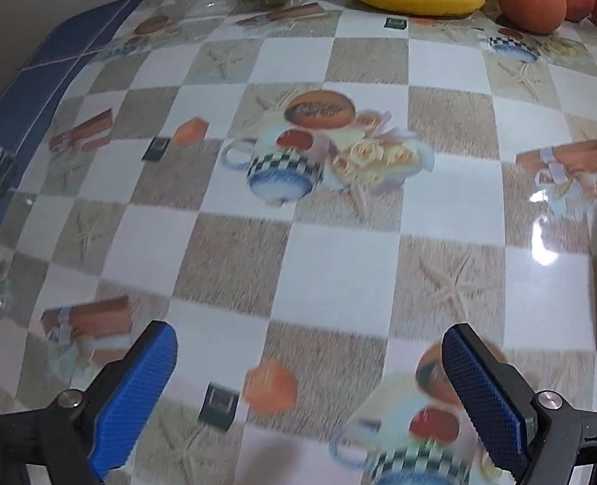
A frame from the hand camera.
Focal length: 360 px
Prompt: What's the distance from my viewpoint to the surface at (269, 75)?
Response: 0.277 metres.

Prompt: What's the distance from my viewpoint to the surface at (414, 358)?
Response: 0.176 metres.

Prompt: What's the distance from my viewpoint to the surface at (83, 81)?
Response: 0.334 metres.

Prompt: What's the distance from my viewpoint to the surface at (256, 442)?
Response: 0.171 metres.

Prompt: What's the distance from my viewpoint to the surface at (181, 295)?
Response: 0.215 metres.

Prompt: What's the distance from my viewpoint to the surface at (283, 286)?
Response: 0.206 metres.

